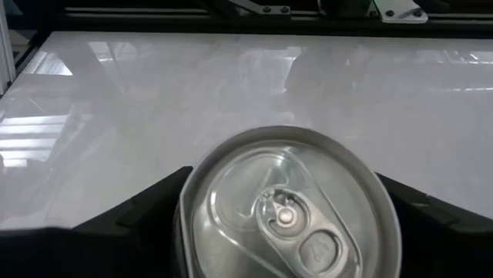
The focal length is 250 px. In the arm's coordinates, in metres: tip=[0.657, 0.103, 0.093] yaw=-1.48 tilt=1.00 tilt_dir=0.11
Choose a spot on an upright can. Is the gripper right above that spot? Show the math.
Upright can: pixel (286, 212)
Spot straight below the gripper: (269, 181)
Error right in the picture ≈ 0.002 m
Error up in the picture ≈ -0.025 m
Picture right, in the arm's axes = (cos(yaw), sin(yaw)) = (cos(-1.48), sin(-1.48)) = (0.091, -0.996)
Picture up, in the arm's axes = (-sin(yaw), cos(yaw)) = (0.996, 0.091)
Move = error right · picture right + error up · picture up = 0.002 · (0.091, -0.996) + (-0.025) · (0.996, 0.091) = (-0.025, -0.004) m
Goal = tip + move = (0.657, 0.103) + (-0.025, -0.004) = (0.632, 0.099) m
Distance to move = √((-0.025)² + (-0.004)²) = 0.025 m
Lined up (within 0.02 m)? 0.025 ≥ 0.02, so no
